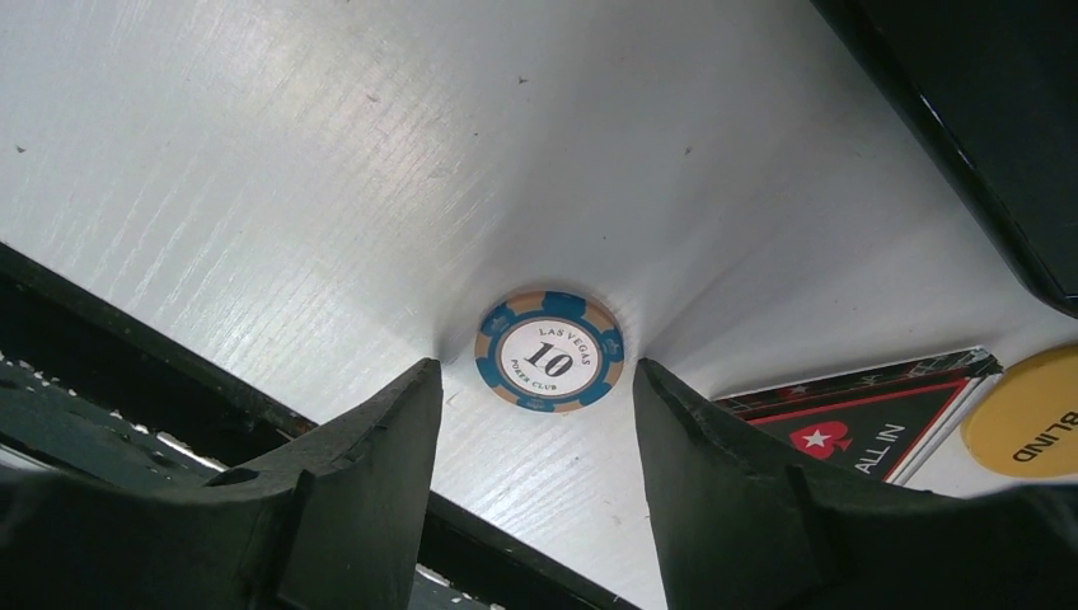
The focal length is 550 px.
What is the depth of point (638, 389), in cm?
14.1
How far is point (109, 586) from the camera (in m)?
0.04
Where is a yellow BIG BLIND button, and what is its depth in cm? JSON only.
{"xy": [1020, 431], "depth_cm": 15.0}
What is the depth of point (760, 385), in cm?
15.1
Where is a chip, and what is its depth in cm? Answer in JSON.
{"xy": [548, 342], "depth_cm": 14.5}
